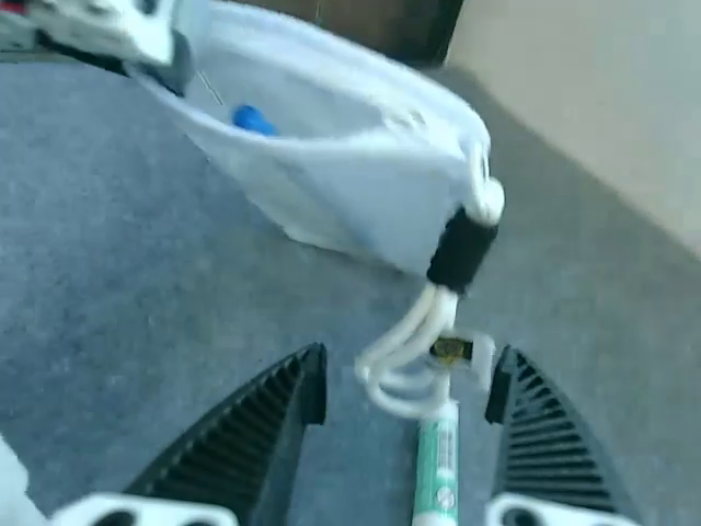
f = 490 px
Taking depth into account, the green-and-white pen @ x=437, y=465 and the point at x=659, y=486 are 13 cm apart.
In this photo, of the point at x=414, y=30 and the green-and-white pen @ x=437, y=465, the more distant one is the point at x=414, y=30.
Between the point at x=232, y=465 and the point at x=204, y=341, the greater distance from the camera belongs to the point at x=204, y=341.
